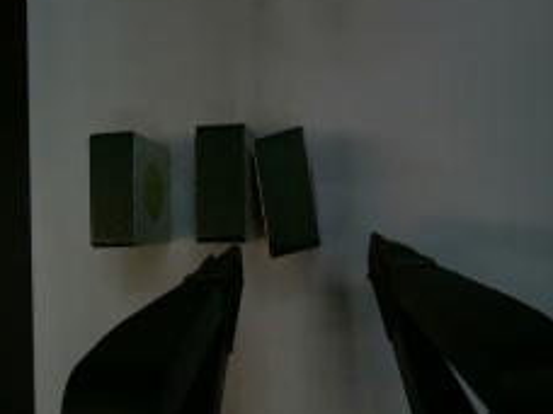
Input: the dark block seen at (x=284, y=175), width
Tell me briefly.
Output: Close to 19 mm.
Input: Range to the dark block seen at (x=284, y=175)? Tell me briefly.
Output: Looks like 147 mm.
